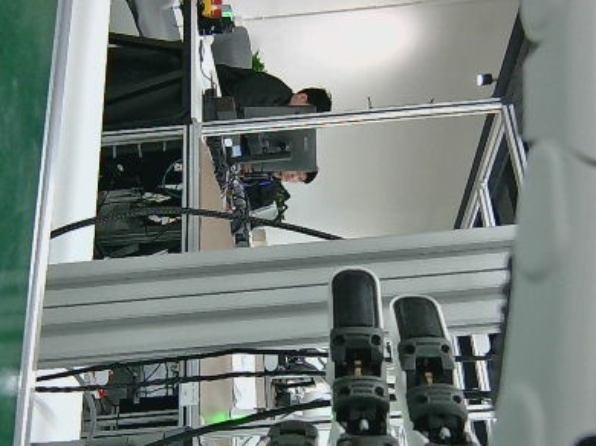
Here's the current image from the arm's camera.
Input: how far away is pixel (521, 394) from the camera in this shot
Output: Estimated at 2.5 in.
Input: Pixel (437, 266) or pixel (46, 11): which one is nearer the camera?
Output: Pixel (46, 11).
Input: Depth of pixel (355, 307) from the viewer?
Output: I'd say 9.3 in.
